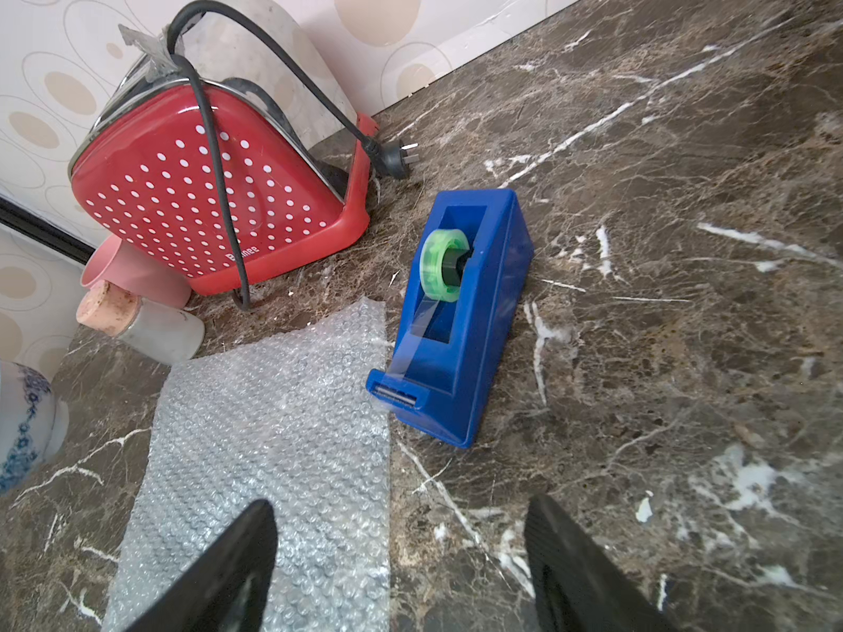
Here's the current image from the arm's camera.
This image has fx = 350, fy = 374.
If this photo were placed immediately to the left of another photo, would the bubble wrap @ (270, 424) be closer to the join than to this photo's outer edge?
No
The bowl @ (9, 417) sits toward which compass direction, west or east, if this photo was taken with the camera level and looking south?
East
